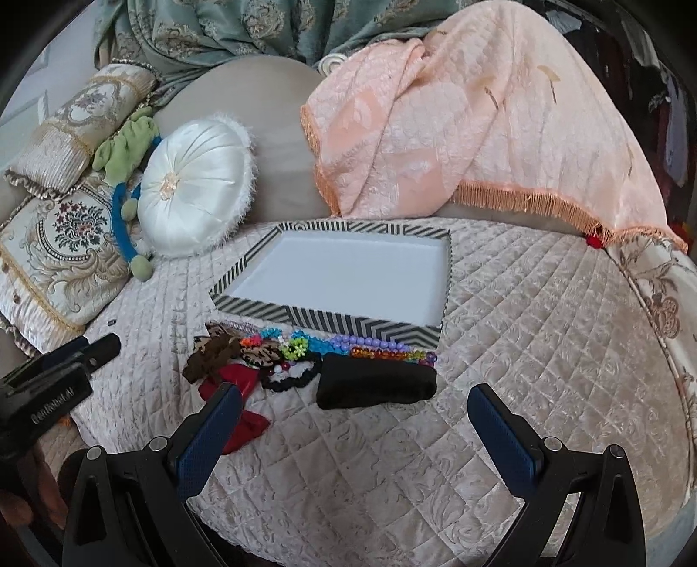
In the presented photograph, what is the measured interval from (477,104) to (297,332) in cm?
54.2

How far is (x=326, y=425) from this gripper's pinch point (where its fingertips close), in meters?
0.126

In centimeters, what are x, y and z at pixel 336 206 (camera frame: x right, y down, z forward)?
(-3.1, -24.0, 58.9)

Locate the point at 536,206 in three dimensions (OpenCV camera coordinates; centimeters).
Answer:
(38.8, -21.5, 43.4)

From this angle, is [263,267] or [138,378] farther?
[263,267]

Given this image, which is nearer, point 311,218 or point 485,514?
point 485,514

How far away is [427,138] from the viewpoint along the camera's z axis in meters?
0.441

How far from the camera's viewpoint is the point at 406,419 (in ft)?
0.744

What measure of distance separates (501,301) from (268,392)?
1.039 feet

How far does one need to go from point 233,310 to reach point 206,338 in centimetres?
6.7

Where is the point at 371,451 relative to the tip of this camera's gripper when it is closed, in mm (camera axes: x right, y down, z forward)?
(17, 85, 80)

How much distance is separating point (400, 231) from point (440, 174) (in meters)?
0.160

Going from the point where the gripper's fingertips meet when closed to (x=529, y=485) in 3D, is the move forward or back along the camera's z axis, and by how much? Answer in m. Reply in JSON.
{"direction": "back", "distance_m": 0.077}

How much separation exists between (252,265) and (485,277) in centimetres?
38.9

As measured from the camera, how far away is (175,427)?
0.244 metres

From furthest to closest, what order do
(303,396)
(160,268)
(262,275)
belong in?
(160,268)
(262,275)
(303,396)

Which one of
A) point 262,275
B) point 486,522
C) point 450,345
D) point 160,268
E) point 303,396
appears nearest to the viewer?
point 486,522

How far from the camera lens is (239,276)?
423mm

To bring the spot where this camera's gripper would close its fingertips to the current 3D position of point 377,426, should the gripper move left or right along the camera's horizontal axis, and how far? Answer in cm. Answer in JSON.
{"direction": "right", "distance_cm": 2.3}

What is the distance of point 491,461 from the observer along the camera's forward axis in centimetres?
18.1

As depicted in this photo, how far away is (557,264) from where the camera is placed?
1.218ft

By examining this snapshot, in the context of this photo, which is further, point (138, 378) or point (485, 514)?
point (138, 378)

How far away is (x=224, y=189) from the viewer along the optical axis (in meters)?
0.499

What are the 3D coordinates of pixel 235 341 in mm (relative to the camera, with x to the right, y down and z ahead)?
(-137, 37, 297)

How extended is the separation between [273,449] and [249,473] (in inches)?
1.38

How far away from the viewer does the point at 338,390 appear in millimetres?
232

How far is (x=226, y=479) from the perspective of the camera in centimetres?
20.2
